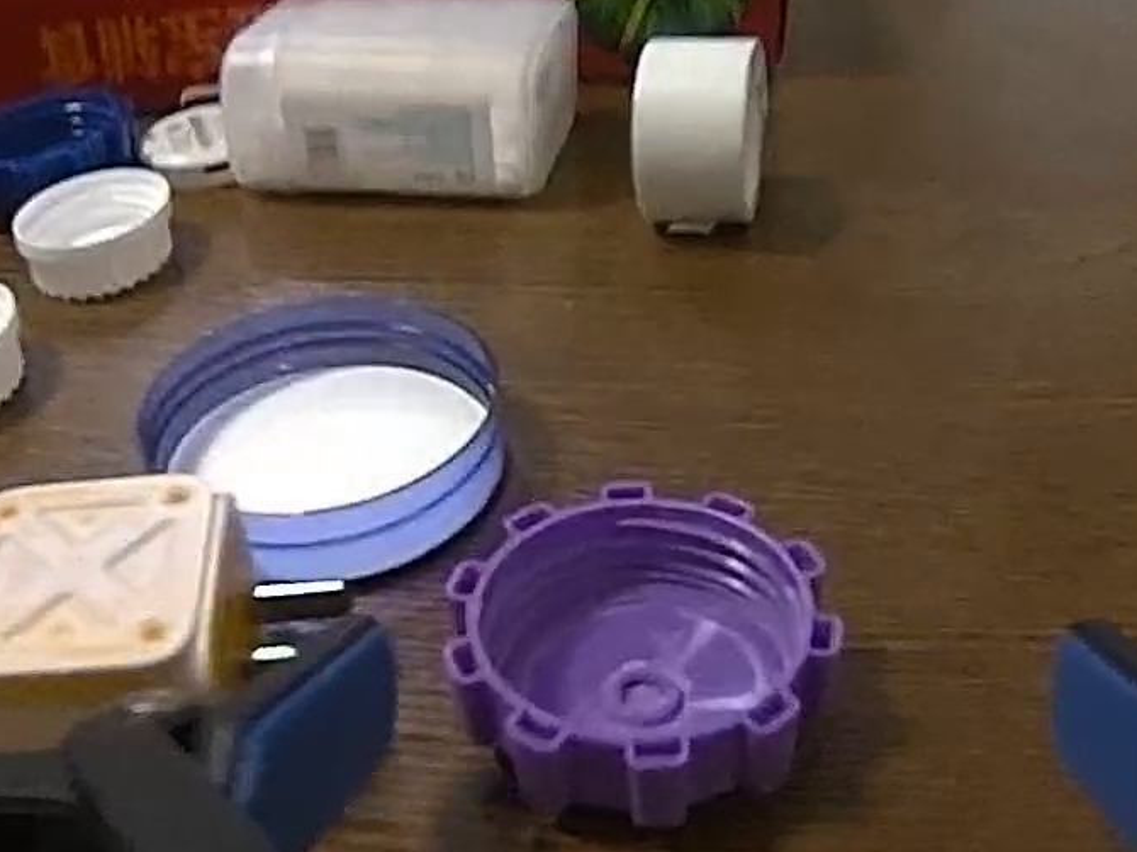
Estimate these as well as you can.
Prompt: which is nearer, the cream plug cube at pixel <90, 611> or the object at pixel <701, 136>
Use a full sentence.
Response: Of the cream plug cube at pixel <90, 611> and the object at pixel <701, 136>, the lower depth value goes to the cream plug cube.

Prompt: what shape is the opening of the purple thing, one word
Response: round

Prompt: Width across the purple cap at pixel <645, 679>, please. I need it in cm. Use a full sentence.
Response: To fit around the purple cap at pixel <645, 679>, the fingers should spread 5.2 centimetres.

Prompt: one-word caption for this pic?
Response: Lids

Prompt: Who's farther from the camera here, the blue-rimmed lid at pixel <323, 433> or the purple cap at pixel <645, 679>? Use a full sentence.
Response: Of the blue-rimmed lid at pixel <323, 433> and the purple cap at pixel <645, 679>, the one farther from the camera is the blue-rimmed lid.

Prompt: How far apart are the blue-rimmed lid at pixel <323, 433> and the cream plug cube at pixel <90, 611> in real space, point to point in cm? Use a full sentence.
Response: The distance from the blue-rimmed lid at pixel <323, 433> to the cream plug cube at pixel <90, 611> is 8.6 centimetres.

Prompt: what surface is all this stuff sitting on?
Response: It's on a brown wood-grain tabletop or similar flat surface.

